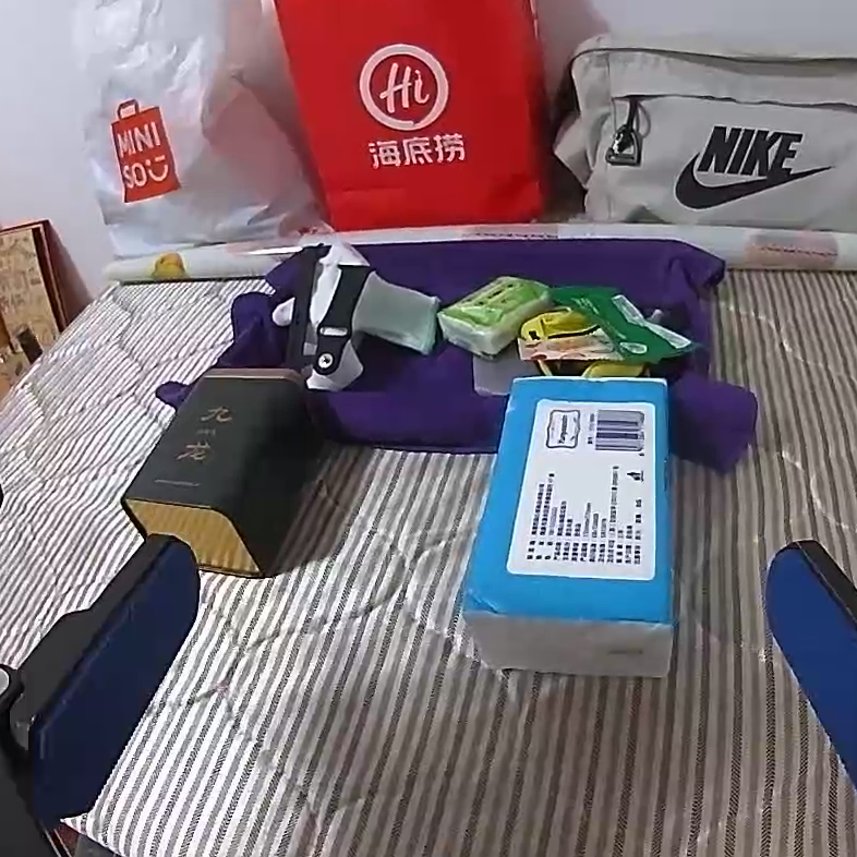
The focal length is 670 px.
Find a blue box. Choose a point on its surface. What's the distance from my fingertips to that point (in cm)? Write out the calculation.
Where the fingertips would meet: pixel (489, 534), depth ≈ 12.9 cm
Blue box: pixel (569, 559), depth ≈ 28.0 cm
Ahead = object depth - fingertip depth = 28.0 - 12.9 = 15.1 cm
Right of the fingertips ≈ 3.6 cm
Down from the fingertips ≈ 5.5 cm
Distance = √(ahead² + right² + down²) = √(15.1² + 3.6² + 5.5²) = 16.5 cm
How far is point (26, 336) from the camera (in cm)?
80.4
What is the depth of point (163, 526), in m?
0.35
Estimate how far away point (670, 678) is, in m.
0.28
